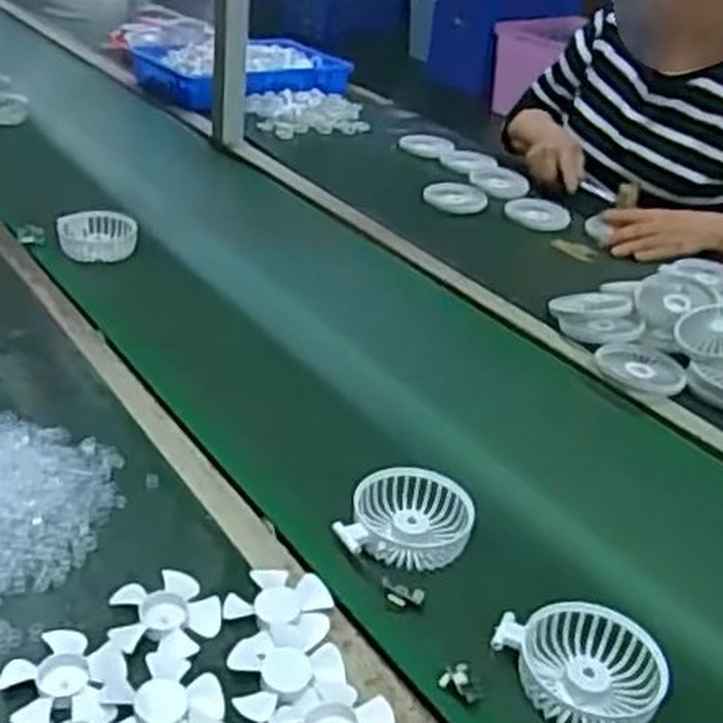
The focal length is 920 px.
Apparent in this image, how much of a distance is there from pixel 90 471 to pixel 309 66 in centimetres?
136.3

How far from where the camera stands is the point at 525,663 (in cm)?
60.3

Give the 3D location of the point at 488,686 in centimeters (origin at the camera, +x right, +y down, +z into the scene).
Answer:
(8.1, 20.9, 60.0)

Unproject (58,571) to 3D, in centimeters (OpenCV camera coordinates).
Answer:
(-21.1, 14.6, 63.4)

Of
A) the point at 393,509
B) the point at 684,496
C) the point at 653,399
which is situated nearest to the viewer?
the point at 393,509

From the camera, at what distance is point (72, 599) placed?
0.615 m

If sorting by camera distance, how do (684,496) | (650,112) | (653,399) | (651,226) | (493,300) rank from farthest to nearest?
(650,112) > (651,226) > (493,300) > (653,399) > (684,496)

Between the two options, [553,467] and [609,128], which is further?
[609,128]

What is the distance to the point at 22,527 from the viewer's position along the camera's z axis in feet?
2.131

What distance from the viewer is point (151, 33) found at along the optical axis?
216.7cm

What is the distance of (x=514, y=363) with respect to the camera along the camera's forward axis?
1.034 metres

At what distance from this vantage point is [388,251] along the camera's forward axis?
122.1cm

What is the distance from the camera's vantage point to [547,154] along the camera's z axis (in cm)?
146.3

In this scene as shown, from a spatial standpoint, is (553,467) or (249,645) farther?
(553,467)

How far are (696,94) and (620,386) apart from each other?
733mm

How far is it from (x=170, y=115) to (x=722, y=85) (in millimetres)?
960

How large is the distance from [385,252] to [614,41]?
2.166 ft

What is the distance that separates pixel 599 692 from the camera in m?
0.593

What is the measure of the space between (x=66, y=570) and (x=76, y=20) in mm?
2243

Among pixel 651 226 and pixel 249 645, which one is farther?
pixel 651 226

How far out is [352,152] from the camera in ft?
5.303

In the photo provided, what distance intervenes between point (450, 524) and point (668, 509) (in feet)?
0.745

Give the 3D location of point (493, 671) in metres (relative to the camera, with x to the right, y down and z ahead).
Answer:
(0.085, 0.201, 0.605)
